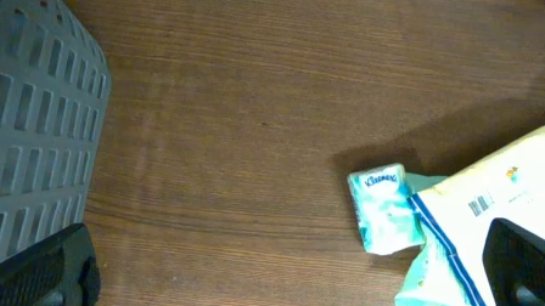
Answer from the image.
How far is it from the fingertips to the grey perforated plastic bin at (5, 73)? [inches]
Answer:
approximately 8 in
